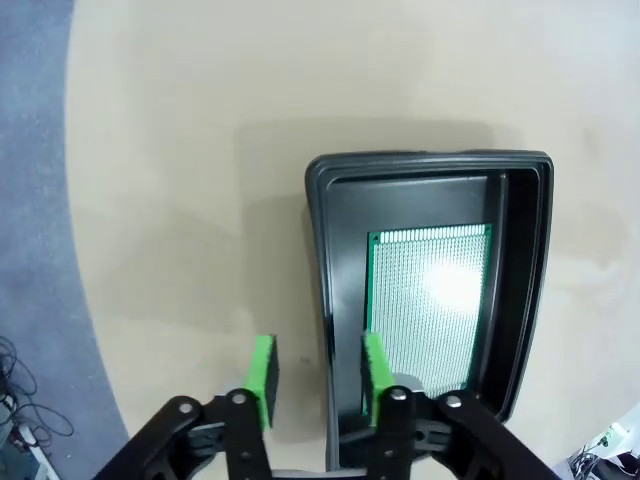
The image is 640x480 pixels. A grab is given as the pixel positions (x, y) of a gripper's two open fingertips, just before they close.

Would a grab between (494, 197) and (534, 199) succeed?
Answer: Yes

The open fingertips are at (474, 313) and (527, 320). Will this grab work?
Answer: Yes

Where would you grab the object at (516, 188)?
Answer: [[402, 119], [418, 204]]

